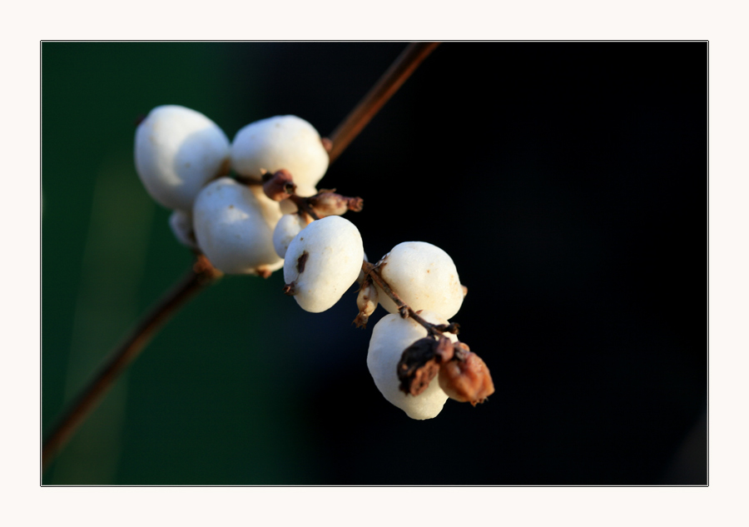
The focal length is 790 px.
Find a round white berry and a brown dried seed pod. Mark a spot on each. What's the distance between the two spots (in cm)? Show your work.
Round white berry: pixel (390, 356), depth ≈ 8.8 cm
Brown dried seed pod: pixel (466, 379), depth ≈ 8.2 cm
Difference in the image plane ≈ 0.8 cm
Depth difference = 8.8 − 8.2 = 0.6 cm
Total distance = √(difference in the image plane² + depth difference²) = √(0.8² + 0.6²) = 1.0 cm
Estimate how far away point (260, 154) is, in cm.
11.7
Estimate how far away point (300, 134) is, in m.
0.119
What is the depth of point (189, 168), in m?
0.123
